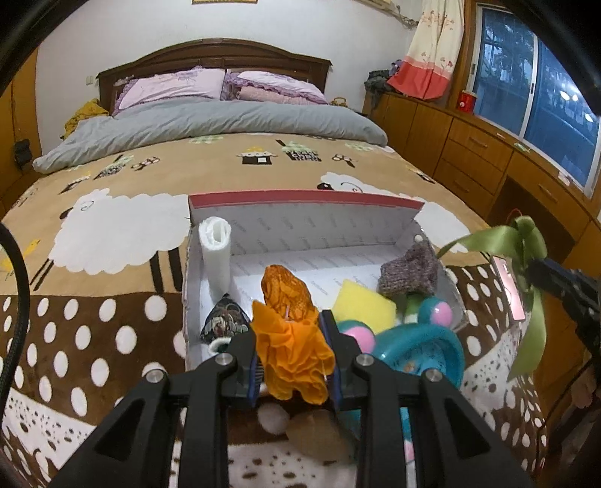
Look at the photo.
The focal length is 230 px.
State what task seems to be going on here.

Picking up or placing small items at a box

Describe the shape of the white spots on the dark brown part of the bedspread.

The spots are rounded, roughly oval dots.

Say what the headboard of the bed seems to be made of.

The headboard seems to be made of dark wood.

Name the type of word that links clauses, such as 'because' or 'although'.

A conjunction

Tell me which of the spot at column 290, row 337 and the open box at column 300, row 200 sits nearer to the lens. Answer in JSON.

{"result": "spot at column 290, row 337"}

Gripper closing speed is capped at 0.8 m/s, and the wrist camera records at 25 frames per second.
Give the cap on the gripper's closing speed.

The gripper's closing speed is capped at 0.8 m/s.

